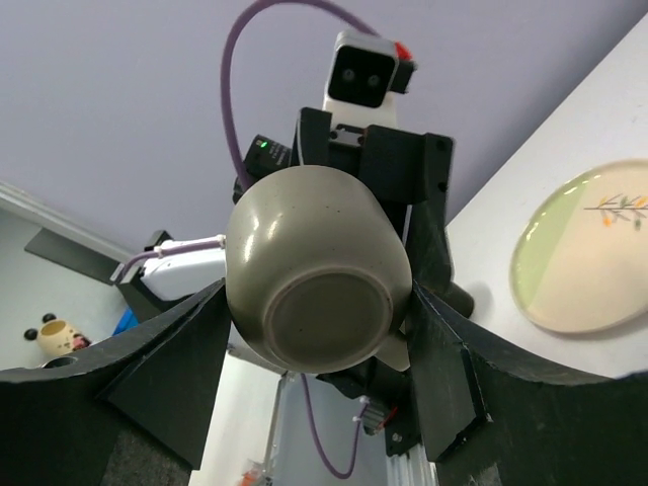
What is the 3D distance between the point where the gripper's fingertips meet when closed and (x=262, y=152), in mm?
216

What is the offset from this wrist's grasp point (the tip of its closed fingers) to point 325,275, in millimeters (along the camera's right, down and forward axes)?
(3, -8, -34)

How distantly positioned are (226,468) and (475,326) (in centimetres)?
272.9

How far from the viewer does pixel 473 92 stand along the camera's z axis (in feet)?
2.148

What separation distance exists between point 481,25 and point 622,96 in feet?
0.733

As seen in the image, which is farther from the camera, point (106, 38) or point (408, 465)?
point (106, 38)

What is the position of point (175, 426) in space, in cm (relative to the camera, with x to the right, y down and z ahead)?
(-3.8, 4.5, 9.5)

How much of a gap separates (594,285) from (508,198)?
241 millimetres

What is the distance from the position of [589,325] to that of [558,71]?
0.439 meters

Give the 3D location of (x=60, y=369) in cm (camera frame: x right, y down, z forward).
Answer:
(-4.8, 2.2, 6.9)

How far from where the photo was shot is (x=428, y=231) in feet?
0.748

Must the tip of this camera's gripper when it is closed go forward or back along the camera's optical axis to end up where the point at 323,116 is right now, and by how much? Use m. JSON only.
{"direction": "forward", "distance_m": 0.108}

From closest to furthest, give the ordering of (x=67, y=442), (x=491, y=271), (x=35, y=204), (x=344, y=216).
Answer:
(x=67, y=442) → (x=344, y=216) → (x=491, y=271) → (x=35, y=204)

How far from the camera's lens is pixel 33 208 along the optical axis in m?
0.799

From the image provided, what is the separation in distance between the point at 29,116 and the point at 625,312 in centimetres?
93.4

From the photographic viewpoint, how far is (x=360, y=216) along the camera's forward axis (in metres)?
0.125

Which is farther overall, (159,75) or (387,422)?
(159,75)

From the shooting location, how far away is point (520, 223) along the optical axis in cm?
57.0

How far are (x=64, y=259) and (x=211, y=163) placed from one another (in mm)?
468

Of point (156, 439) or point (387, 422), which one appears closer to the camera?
point (156, 439)

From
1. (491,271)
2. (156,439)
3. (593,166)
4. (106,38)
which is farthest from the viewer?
(106,38)

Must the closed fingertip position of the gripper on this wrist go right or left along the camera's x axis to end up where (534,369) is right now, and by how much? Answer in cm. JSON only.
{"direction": "right", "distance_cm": 4.1}

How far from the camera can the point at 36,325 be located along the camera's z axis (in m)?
2.647

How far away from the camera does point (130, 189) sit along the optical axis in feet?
2.573

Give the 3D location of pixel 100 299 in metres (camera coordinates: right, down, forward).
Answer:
(-1.721, 0.432, 2.941)

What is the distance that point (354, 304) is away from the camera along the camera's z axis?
0.123 metres

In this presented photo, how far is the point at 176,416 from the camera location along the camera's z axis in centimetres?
9.6
